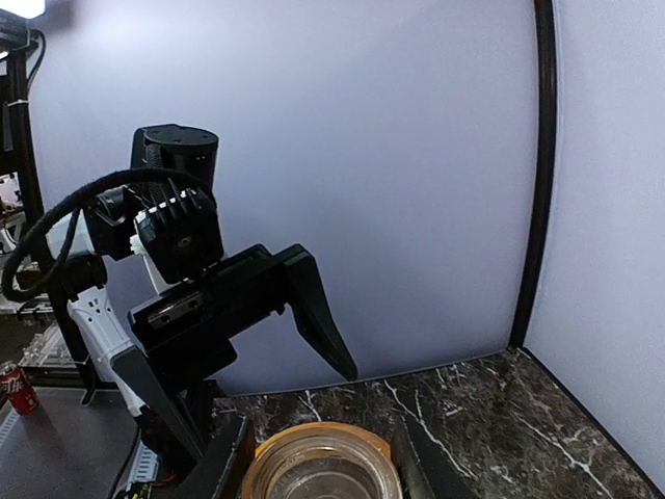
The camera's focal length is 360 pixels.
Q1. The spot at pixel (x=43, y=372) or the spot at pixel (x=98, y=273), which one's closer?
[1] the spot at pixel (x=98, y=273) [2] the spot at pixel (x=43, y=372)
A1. 1

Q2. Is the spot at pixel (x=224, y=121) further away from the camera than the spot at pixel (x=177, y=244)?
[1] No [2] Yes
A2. 2

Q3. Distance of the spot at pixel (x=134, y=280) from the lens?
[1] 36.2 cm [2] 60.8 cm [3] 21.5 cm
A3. 2

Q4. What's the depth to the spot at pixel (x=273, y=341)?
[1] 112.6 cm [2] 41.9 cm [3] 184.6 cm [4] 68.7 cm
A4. 4

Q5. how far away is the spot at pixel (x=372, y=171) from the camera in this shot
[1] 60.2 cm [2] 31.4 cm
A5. 1

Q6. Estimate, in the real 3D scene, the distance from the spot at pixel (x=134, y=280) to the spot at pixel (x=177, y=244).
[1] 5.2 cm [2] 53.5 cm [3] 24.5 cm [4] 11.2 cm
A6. 2

